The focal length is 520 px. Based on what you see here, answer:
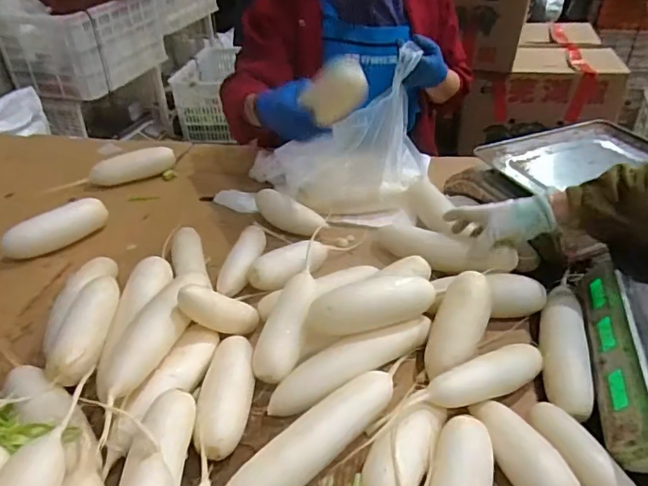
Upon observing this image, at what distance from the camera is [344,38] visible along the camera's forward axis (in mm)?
1147

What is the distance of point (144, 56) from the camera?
237.4 centimetres

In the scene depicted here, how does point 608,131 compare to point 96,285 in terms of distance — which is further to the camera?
point 608,131

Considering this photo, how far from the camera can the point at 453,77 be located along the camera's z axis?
1.173 meters

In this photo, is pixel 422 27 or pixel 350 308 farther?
pixel 422 27

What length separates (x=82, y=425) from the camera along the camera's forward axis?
605mm

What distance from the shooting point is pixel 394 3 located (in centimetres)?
113.4

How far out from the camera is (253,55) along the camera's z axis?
3.519ft

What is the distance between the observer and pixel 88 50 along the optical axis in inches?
76.69

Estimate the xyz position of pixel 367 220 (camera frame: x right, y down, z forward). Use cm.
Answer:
(8.8, -4.5, 104.0)

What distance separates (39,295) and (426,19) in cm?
96.5

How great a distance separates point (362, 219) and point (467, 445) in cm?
54.6

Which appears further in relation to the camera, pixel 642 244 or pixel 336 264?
pixel 336 264

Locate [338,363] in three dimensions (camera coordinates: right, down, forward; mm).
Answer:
(19, 159, 683)

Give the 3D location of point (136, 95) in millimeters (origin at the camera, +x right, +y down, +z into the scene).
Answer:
(-950, -748, 2606)

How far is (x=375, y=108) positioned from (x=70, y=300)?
1.985 ft

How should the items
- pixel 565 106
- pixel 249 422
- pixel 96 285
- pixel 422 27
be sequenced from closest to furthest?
pixel 249 422
pixel 96 285
pixel 422 27
pixel 565 106

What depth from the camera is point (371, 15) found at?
113.7cm

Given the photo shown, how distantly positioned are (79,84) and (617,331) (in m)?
2.138

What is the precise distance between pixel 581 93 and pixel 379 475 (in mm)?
1571

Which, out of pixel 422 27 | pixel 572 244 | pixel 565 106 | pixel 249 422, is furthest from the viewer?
pixel 565 106

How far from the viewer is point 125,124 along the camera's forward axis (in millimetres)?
2676

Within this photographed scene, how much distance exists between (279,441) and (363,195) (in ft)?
1.781
